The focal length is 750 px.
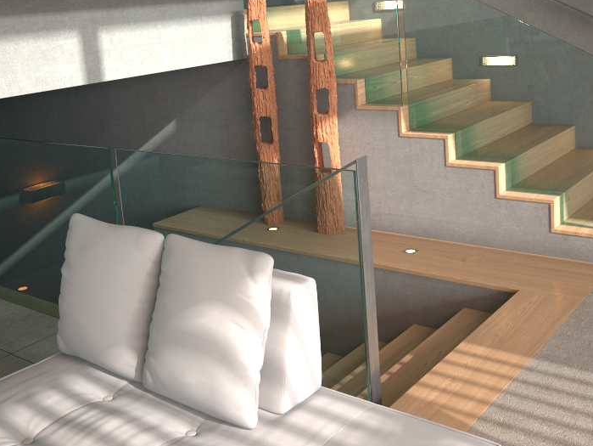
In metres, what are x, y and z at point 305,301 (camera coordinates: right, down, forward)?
(0.03, 0.23, 2.34)

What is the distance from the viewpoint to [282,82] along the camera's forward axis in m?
5.34

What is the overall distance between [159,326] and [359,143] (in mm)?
2947

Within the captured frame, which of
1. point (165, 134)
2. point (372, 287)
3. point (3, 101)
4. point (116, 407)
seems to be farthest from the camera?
point (3, 101)

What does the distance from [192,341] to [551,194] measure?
288 cm

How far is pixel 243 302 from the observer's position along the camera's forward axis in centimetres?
222

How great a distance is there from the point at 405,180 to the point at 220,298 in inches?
114

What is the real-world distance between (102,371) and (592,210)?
2.96 metres

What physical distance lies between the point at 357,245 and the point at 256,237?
0.49 m

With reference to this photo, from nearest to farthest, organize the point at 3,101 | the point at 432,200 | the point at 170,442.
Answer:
the point at 170,442
the point at 432,200
the point at 3,101

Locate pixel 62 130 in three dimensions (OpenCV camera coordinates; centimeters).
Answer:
(-226, -89, 714)

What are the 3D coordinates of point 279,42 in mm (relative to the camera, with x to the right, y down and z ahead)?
(-120, -1282, 5254)

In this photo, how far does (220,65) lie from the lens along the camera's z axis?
18.6 ft

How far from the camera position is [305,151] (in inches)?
212

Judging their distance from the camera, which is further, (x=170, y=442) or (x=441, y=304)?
(x=441, y=304)

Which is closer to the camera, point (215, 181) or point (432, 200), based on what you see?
point (215, 181)

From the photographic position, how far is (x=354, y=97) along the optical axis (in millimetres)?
5004

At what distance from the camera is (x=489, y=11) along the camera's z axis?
4.36 m

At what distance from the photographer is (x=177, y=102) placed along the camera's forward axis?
6059 millimetres

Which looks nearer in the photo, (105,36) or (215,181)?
(215,181)

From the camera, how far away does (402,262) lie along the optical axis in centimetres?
458

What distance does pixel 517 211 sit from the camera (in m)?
4.54

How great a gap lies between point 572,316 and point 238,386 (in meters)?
2.11
